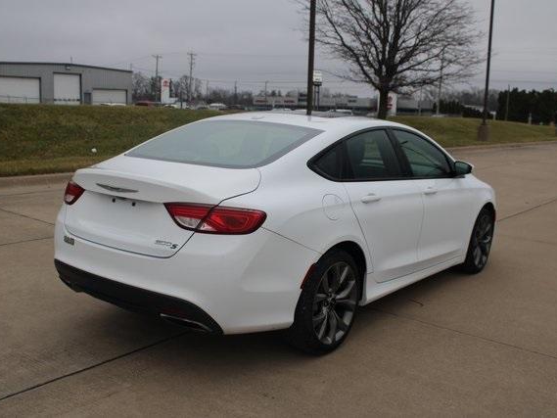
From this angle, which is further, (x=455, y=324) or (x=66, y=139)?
(x=66, y=139)

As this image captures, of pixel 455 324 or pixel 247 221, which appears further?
pixel 455 324

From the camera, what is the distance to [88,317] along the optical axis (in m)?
4.54

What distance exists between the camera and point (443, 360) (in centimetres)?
406

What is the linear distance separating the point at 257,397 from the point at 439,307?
224 centimetres

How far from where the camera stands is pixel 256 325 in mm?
3560

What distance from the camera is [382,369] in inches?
153

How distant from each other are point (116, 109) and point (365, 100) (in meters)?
61.7

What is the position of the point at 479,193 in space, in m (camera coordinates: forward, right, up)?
(6.01, 1.93, 0.15)

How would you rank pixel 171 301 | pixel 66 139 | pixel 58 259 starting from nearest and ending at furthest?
pixel 171 301 < pixel 58 259 < pixel 66 139

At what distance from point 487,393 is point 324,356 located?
1.01m

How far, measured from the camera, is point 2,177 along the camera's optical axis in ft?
32.8

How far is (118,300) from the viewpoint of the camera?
11.9 feet

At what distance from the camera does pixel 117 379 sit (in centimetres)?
360

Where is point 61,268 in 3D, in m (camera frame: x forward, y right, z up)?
(4.02, -1.41, -0.39)

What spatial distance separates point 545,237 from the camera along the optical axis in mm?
8203

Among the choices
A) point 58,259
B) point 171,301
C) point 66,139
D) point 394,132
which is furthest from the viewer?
point 66,139

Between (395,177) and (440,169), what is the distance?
0.91m

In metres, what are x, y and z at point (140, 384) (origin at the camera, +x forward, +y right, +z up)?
(3.55, -0.79, -1.00)

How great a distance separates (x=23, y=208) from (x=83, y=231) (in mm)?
4971

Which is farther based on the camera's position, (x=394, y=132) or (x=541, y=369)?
(x=394, y=132)

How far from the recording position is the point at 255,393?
3.51 m

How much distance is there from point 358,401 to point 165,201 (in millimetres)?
1554
